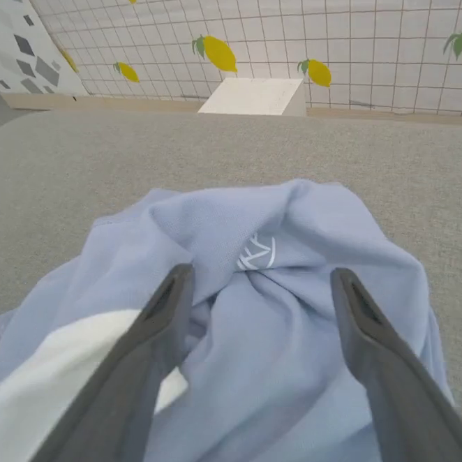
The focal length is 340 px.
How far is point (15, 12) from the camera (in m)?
1.016
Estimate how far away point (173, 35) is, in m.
0.883
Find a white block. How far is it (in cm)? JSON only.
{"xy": [259, 97], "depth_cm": 82.3}
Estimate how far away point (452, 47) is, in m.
0.656
